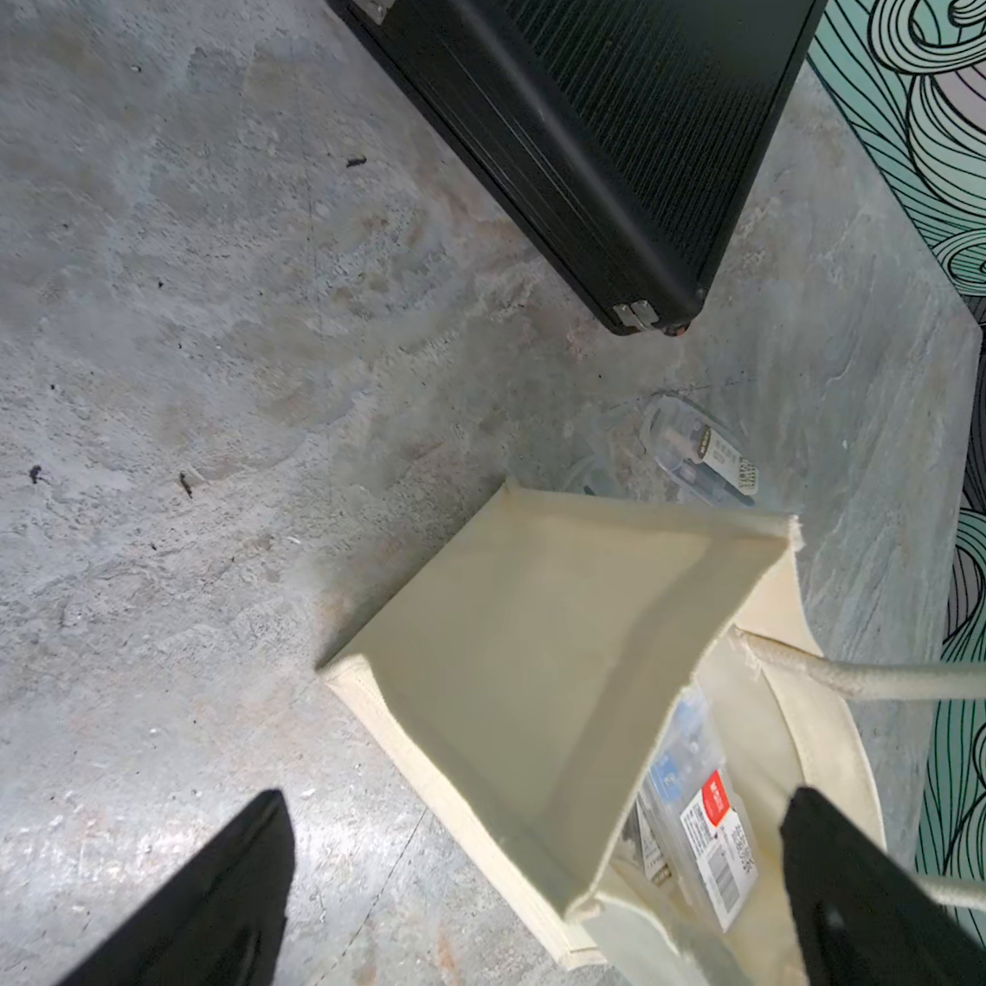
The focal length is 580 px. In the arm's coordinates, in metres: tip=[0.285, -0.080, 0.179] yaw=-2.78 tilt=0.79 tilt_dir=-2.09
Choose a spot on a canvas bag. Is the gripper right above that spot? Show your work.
Canvas bag: at (672, 583)
Going straight down, the gripper lands at: (268, 612)
Offset right in the picture ~ 0.092 m
Offset up in the picture ~ 0.018 m
Picture right, in the arm's axes = (cos(yaw), sin(yaw)) = (cos(-2.78), sin(-2.78)) = (-0.935, -0.354)
Picture up, in the arm's axes = (-sin(yaw), cos(yaw)) = (0.354, -0.935)
Move = offset right * picture right + offset up * picture up = 0.092 * (-0.935, -0.354) + 0.018 * (0.354, -0.935) = (-0.080, -0.049) m
New position = tip + move = (0.285, -0.080) + (-0.080, -0.049) = (0.205, -0.129) m
Length of the move = sqrt((-0.080)**2 + (-0.049)**2) = 0.094 m
Lined up (within 0.02 m)? 0.094 >= 0.02, so no
